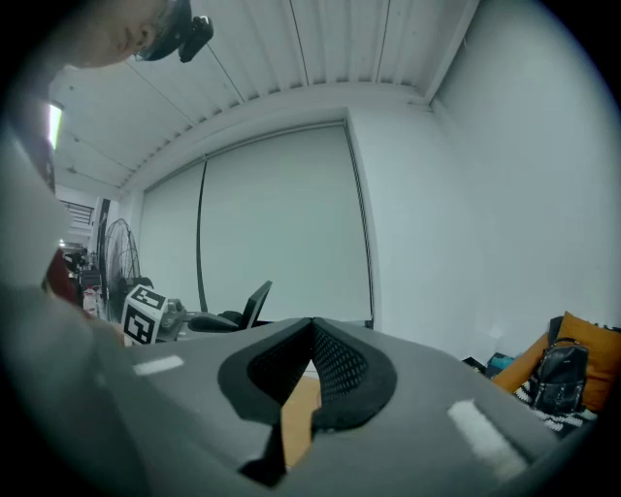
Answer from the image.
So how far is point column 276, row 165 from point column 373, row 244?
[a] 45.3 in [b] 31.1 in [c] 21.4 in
[a]

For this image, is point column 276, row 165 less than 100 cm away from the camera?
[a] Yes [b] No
[b]

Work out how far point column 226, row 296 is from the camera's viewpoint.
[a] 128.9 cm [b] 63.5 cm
[a]

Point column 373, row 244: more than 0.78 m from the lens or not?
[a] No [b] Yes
[b]

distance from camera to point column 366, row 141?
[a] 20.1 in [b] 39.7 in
[b]

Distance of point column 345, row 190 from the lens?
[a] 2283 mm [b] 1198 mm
[b]

